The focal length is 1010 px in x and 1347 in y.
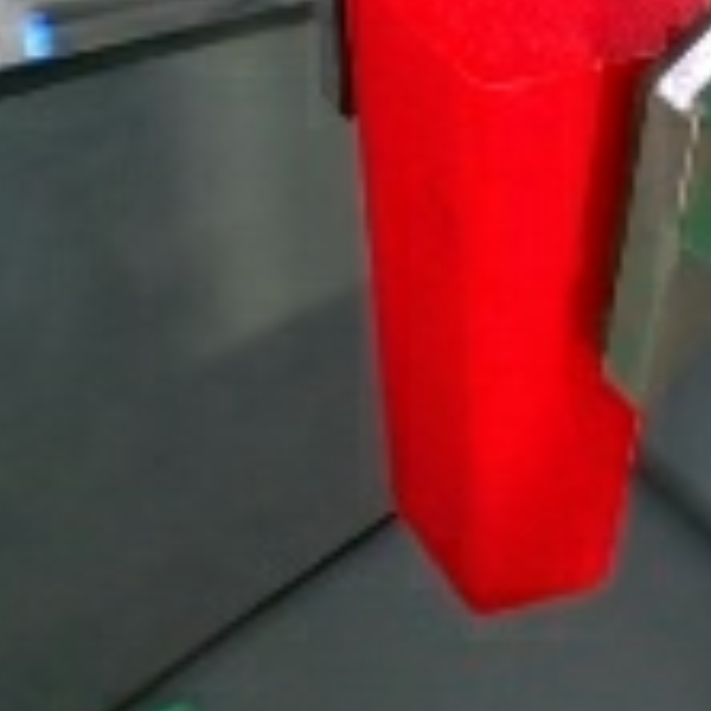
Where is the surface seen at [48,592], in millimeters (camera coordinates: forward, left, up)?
(439, 131, -76)

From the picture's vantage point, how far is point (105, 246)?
0.472 metres

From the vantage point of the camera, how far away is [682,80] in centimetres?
10.2

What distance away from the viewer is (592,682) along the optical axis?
50.9cm

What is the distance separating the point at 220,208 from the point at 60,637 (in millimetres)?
172

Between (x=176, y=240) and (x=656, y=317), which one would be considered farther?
(x=176, y=240)

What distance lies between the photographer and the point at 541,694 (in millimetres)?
499

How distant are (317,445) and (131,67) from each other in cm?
16.8

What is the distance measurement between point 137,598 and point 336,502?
117 mm

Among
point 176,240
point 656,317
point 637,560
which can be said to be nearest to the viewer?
point 656,317

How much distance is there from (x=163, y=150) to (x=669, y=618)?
0.329 m

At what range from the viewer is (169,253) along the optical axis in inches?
19.30

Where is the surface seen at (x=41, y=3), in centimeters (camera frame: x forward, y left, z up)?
(92.3, 27.7, 23.5)

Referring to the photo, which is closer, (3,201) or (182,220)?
(3,201)

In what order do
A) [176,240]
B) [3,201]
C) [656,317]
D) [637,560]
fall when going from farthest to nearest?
[637,560] > [176,240] > [3,201] > [656,317]

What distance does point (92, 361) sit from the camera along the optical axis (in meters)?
0.462

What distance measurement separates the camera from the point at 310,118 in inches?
21.56

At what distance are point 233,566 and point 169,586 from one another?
0.035 m

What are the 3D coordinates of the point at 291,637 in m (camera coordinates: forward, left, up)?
(0.500, 0.031, -0.105)

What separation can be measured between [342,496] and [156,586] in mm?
111

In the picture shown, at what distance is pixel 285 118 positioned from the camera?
1.766 ft

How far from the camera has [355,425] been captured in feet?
1.792
